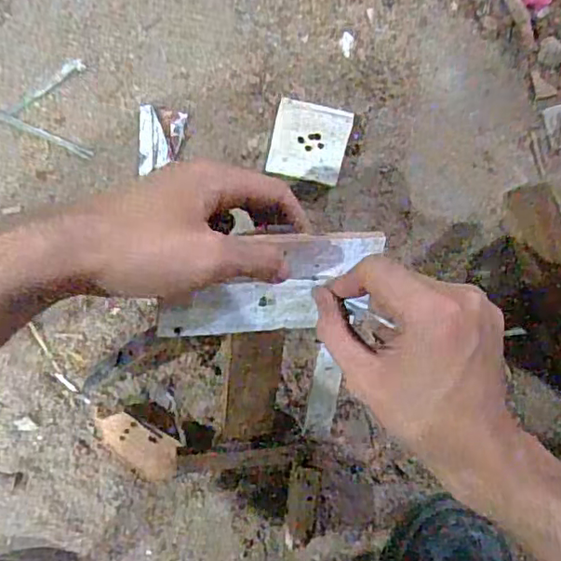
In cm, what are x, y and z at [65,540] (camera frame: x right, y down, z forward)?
(-15.7, 19.1, 43.4)

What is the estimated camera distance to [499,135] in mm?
440

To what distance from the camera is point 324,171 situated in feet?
1.380

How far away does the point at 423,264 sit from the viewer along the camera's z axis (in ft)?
1.429

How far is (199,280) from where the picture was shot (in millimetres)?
284

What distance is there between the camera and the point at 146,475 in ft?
1.425

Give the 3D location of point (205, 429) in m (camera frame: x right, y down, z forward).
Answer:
(-0.056, 0.112, 0.443)

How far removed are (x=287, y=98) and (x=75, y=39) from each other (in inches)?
5.68

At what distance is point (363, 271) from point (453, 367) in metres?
0.068

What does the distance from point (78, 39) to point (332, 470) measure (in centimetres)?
35.0

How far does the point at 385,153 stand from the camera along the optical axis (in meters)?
0.435

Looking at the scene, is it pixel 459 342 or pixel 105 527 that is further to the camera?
pixel 105 527

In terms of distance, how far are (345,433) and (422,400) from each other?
0.550ft

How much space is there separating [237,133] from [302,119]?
4.7 centimetres

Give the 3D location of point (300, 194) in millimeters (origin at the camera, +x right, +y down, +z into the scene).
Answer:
(15, -61, 434)

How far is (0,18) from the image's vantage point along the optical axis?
41.8 centimetres

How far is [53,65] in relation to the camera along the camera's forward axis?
1.376 feet

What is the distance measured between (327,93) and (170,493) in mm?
312

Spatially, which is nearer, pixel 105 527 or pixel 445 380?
pixel 445 380

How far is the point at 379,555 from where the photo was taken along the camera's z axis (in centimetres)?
43.6

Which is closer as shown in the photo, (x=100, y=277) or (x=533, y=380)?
(x=100, y=277)
